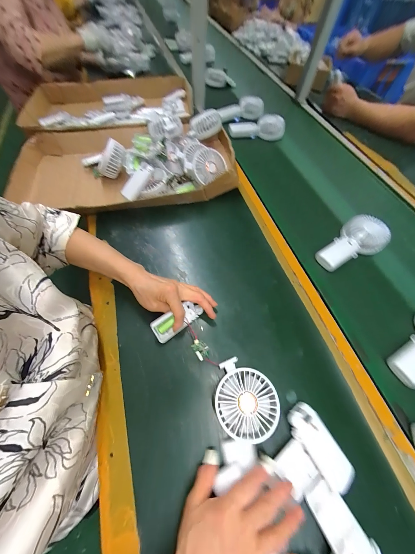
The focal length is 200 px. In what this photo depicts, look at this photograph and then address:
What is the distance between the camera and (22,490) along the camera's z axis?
17.3 cm

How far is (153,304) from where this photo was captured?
1.035ft

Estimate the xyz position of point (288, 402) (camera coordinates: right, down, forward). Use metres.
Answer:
(0.126, 0.195, 0.309)

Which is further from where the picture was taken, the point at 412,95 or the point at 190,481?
the point at 412,95

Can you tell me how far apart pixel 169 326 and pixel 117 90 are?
3.405 feet

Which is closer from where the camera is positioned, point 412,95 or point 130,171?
point 130,171

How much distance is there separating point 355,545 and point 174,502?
0.218 meters

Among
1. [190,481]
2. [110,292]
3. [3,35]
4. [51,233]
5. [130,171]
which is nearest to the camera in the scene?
[190,481]

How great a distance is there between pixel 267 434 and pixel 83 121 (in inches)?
37.40

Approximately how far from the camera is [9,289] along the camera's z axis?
20.1cm

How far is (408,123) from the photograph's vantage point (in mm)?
763

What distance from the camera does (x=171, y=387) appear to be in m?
0.313

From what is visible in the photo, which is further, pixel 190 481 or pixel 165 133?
pixel 165 133

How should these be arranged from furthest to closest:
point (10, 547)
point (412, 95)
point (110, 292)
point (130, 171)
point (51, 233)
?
point (412, 95) > point (130, 171) > point (110, 292) > point (51, 233) > point (10, 547)

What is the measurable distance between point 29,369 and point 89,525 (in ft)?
3.391

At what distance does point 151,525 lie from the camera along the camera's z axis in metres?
0.249

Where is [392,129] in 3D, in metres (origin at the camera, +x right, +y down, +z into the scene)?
(0.744, -0.590, 0.797)

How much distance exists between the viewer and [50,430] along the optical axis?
7.45 inches

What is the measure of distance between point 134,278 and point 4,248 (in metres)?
0.153

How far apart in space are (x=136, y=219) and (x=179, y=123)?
0.326 metres

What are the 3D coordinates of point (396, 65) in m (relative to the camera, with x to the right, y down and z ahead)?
(0.993, -1.110, 1.045)

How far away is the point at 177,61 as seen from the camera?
1.065 metres

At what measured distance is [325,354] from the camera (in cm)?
33.5
